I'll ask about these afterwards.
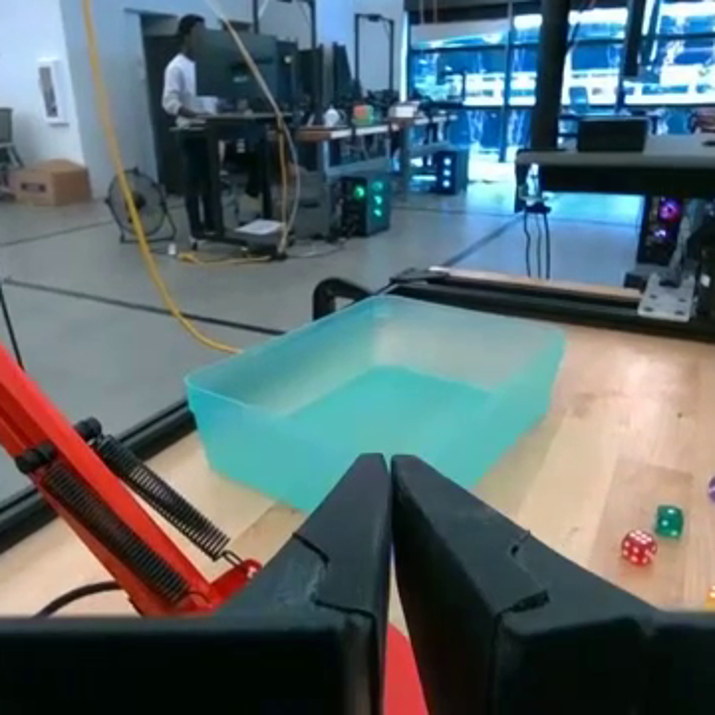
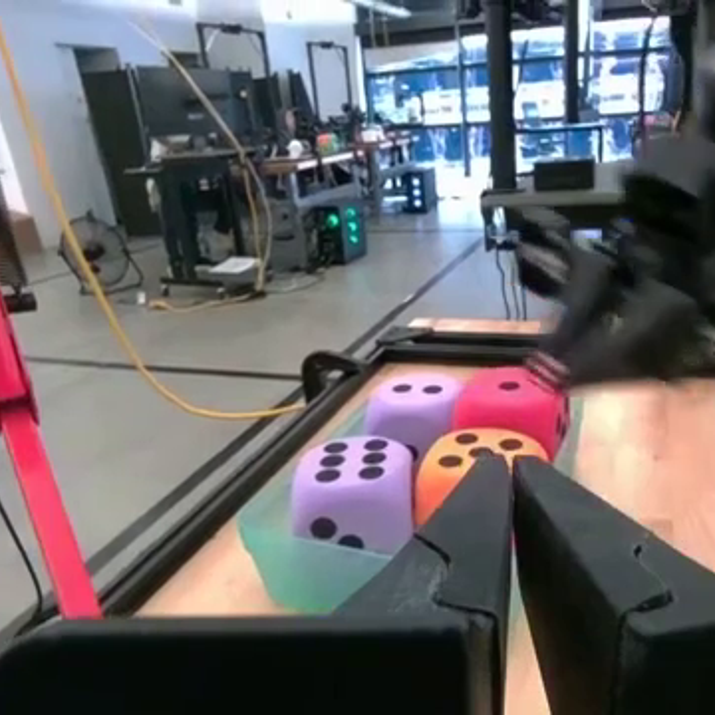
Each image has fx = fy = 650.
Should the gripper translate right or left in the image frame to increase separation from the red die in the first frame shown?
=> left
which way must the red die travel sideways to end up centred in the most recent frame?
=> left
